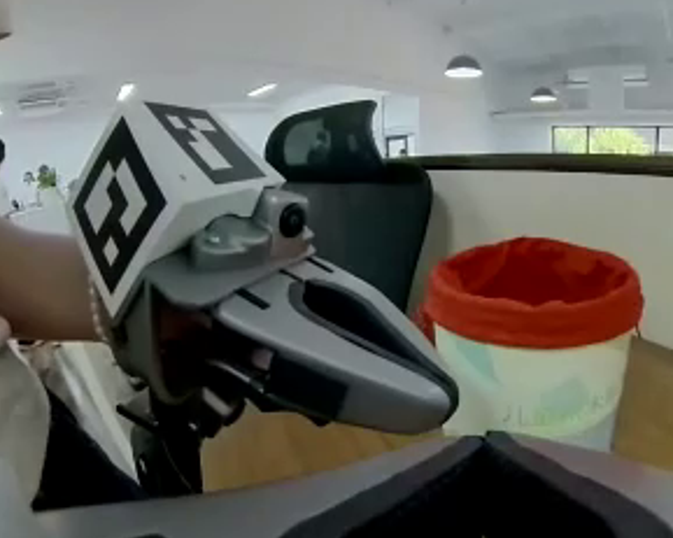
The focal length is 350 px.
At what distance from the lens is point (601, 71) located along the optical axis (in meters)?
3.878

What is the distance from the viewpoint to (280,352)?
143 mm

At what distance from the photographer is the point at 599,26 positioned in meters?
3.306

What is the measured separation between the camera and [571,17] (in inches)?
134.03

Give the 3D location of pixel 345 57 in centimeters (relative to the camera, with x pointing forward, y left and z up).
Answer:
(474.8, 5.2, 299.5)

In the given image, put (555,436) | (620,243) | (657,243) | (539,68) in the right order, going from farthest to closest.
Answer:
(539,68)
(620,243)
(657,243)
(555,436)

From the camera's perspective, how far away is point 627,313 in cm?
18.2

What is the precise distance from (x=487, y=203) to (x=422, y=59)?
5486 mm

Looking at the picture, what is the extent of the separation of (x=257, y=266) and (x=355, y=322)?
56mm

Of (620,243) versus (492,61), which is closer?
(620,243)

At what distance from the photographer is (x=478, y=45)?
492.1 centimetres

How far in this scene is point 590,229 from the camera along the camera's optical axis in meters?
0.494

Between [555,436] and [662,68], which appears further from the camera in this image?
[662,68]

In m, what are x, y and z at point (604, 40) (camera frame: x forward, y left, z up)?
(3.542, -3.604, 3.516)

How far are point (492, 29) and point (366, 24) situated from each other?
6.245 feet

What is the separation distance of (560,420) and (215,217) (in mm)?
252

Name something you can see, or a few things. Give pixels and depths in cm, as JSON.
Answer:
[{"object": "container", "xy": [536, 336], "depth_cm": 19.3}]

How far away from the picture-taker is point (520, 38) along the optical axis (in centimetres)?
431.8
